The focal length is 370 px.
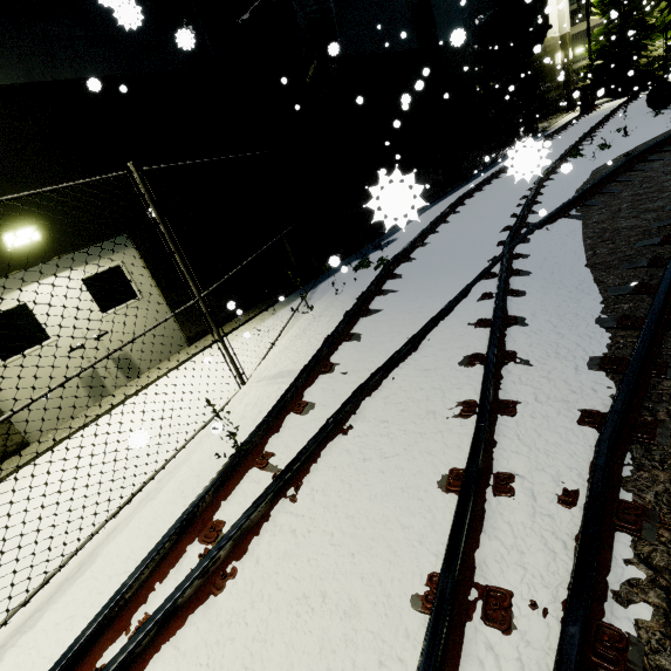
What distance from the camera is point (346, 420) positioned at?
369cm

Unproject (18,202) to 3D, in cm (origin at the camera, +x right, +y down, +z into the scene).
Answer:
(-492, -208, 576)

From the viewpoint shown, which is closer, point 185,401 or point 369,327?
point 369,327

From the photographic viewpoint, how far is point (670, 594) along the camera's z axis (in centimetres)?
183

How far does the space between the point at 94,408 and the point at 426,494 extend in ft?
20.6

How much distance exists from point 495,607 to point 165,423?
4.73 metres

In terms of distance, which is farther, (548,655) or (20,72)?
(20,72)

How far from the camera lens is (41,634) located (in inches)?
111

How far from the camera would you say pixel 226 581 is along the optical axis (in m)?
2.63

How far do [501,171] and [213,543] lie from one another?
48.3 feet

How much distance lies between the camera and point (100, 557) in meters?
3.33

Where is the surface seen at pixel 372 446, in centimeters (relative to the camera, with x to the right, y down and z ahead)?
(33, 97, 330)

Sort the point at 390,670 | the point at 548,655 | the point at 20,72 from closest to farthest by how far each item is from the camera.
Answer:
1. the point at 548,655
2. the point at 390,670
3. the point at 20,72

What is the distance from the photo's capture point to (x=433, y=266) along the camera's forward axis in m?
6.71

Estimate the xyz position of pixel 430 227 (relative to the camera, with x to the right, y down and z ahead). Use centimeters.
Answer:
(228, -259, 890)

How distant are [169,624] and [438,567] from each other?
1743mm

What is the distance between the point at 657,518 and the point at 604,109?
27.2 meters

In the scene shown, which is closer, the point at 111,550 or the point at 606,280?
the point at 111,550

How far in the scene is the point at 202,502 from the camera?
3136 mm

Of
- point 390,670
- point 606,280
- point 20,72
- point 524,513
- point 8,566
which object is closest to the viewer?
point 390,670

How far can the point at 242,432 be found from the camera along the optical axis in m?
4.08

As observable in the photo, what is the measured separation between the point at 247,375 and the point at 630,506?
4.84 meters

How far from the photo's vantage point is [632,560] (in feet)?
6.53
